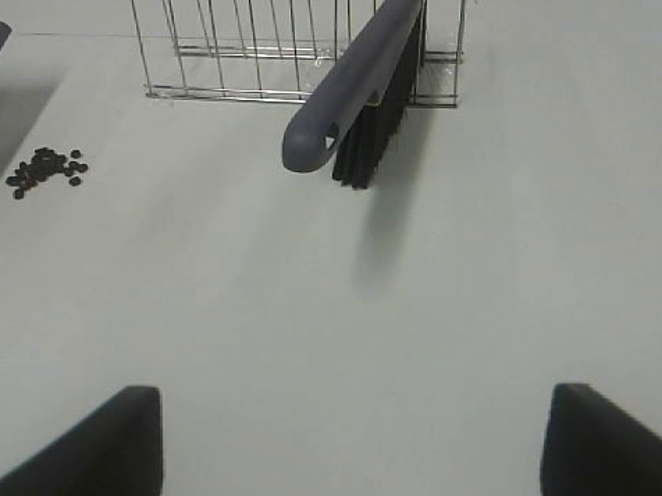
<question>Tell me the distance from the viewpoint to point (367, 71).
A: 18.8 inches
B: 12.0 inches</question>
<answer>A</answer>
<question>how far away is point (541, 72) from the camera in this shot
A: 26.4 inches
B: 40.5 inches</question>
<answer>A</answer>
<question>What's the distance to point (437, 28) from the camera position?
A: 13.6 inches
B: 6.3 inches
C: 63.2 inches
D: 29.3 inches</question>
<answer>D</answer>
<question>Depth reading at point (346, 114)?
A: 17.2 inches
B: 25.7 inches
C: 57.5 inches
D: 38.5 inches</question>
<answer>A</answer>
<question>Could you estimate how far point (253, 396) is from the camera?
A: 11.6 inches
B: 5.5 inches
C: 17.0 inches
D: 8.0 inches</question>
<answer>C</answer>
